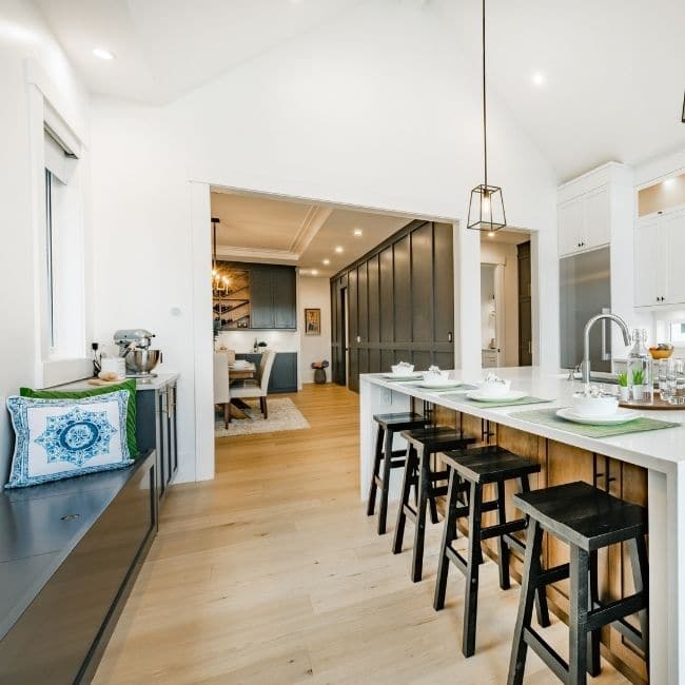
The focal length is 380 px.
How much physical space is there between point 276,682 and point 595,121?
4822 mm

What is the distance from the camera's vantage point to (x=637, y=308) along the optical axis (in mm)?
3768

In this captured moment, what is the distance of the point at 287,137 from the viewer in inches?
129

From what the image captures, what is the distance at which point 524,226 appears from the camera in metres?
4.25

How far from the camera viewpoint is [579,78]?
3.43 m

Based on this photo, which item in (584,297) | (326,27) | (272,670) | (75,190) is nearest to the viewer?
(272,670)

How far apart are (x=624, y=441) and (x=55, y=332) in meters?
3.20

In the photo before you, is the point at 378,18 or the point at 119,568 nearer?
the point at 119,568

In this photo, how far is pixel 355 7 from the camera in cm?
341

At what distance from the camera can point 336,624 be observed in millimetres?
1496

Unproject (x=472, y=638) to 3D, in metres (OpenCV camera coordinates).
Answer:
(0.46, 1.05, 1.34)

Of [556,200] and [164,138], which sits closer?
[164,138]

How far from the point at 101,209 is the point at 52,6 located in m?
1.19

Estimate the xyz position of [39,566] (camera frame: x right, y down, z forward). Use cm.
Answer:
(-82, 61, 103)

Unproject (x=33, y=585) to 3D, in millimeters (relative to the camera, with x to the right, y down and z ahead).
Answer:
(-776, 610, 952)

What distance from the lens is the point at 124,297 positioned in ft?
9.66

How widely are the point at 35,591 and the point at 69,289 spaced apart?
2330 millimetres

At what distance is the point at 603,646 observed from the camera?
4.34 ft

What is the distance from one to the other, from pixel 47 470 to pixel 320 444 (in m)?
2.67

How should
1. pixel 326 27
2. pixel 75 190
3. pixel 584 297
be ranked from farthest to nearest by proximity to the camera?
pixel 584 297 → pixel 326 27 → pixel 75 190

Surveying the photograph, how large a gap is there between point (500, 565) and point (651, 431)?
99 centimetres

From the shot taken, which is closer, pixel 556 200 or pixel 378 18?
pixel 378 18

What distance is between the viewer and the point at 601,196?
387cm
